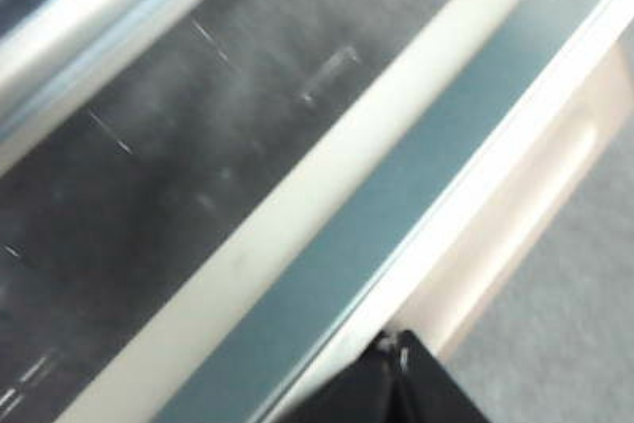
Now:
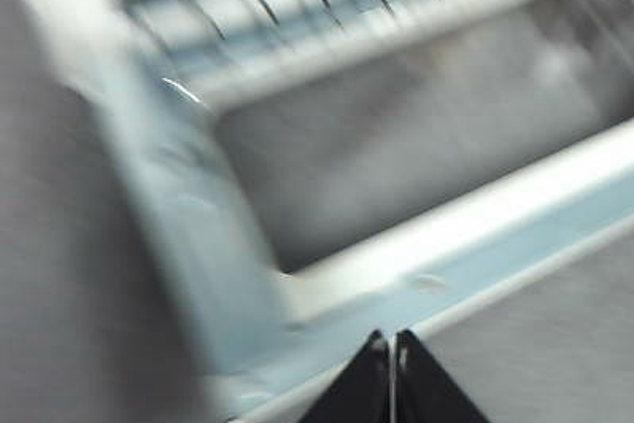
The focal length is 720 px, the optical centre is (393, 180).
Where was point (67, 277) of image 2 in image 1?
out of view
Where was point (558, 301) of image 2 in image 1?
[506, 415]
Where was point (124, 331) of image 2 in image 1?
out of view
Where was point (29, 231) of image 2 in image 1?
out of view
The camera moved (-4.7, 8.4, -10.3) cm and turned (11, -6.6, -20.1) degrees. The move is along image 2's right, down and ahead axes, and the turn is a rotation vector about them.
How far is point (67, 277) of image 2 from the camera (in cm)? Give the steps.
Same point in image 1: out of view, so can't triangulate
Depth ≈ 29.9 cm
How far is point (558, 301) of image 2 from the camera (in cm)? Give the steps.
Same point in image 1: (506, 415)
Lens distortion: small
Without the rotation = (506, 415) rotated by (-11, 6.6, 20.1) degrees = (481, 628)
Disparity in y = 628 − 301 = 327 px
Pixels from centre = 628 − 180 = 448 px
Depth = (focal length × move down − pixels from centre × move ahead) / disparity = (720 × 8.4 − 448 × (-10.3)) / 327 = (6048 − (-4614.4)) / 327 = 10662.4 / 327 = 32.6 cm
